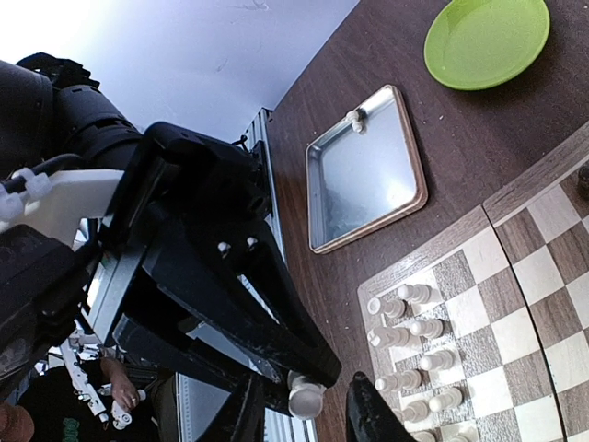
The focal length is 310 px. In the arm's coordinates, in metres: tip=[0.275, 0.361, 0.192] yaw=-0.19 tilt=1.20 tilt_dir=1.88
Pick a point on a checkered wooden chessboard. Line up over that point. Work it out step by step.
Checkered wooden chessboard: pixel (500, 373)
Where the gripper would land: (314, 386)
Gap right in the image: about 0.016 m
Gap up in the image: about -0.007 m (as if seen from straight overhead; perspective puts the point's pixel above the landing spot)
Image right, in the arm's axes = (cos(yaw), sin(yaw)) = (cos(-0.19), sin(-0.19)) = (0.982, -0.189)
Image up, in the arm's axes = (-sin(yaw), cos(yaw)) = (0.189, 0.982)
Move = gap right * image right + gap up * image up = 0.016 * (0.982, -0.189) + (-0.007) * (0.189, 0.982) = (0.014, -0.010) m
Goal = tip + move = (0.275, 0.361) + (0.014, -0.010) = (0.289, 0.351) m
Distance to move = sqrt(0.014^2 + (-0.010)^2) = 0.017 m
Lined up before moving (within 0.02 m)? 0.017 < 0.02, so yes
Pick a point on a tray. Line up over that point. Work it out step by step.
Tray: pixel (364, 177)
Where the gripper would land: (314, 386)
Gap right in the image: about -0.091 m (as if seen from straight overhead; perspective puts the point's pixel right of the landing spot)
Gap up in the image: about 0.227 m
Image right, in the arm's axes = (cos(yaw), sin(yaw)) = (cos(-0.19), sin(-0.19)) = (0.982, -0.189)
Image up, in the arm's axes = (-sin(yaw), cos(yaw)) = (0.189, 0.982)
Move = gap right * image right + gap up * image up = -0.091 * (0.982, -0.189) + 0.227 * (0.189, 0.982) = (-0.046, 0.240) m
Goal = tip + move = (0.275, 0.361) + (-0.046, 0.240) = (0.229, 0.601) m
Distance to move = sqrt((-0.046)^2 + 0.240^2) = 0.244 m
Lined up before moving (within 0.02 m)? 0.244 >= 0.02, so no
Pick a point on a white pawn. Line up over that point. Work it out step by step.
White pawn: pixel (448, 400)
Where the gripper would land: (314, 386)
Gap right in the image: about -0.020 m (as if seen from straight overhead; perspective puts the point's pixel right of the landing spot)
Gap up in the image: about -0.018 m
Image right, in the arm's axes = (cos(yaw), sin(yaw)) = (cos(-0.19), sin(-0.19)) = (0.982, -0.189)
Image up, in the arm's axes = (-sin(yaw), cos(yaw)) = (0.189, 0.982)
Move = gap right * image right + gap up * image up = -0.020 * (0.982, -0.189) + (-0.018) * (0.189, 0.982) = (-0.023, -0.014) m
Goal = tip + move = (0.275, 0.361) + (-0.023, -0.014) = (0.252, 0.347) m
Distance to move = sqrt((-0.023)^2 + (-0.014)^2) = 0.027 m
Lined up before moving (within 0.02 m)? 0.027 >= 0.02, so no
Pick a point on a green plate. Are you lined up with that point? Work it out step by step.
Green plate: pixel (481, 41)
Where the gripper would land: (314, 386)
Gap right in the image: about 0.107 m
Gap up in the image: about 0.284 m
Image right, in the arm's axes = (cos(yaw), sin(yaw)) = (cos(-0.19), sin(-0.19)) = (0.982, -0.189)
Image up, in the arm's axes = (-sin(yaw), cos(yaw)) = (0.189, 0.982)
Move = gap right * image right + gap up * image up = 0.107 * (0.982, -0.189) + 0.284 * (0.189, 0.982) = (0.159, 0.259) m
Goal = tip + move = (0.275, 0.361) + (0.159, 0.259) = (0.434, 0.620) m
Distance to move = sqrt(0.159^2 + 0.259^2) = 0.304 m
Lined up (within 0.02 m)? 0.304 >= 0.02, so no
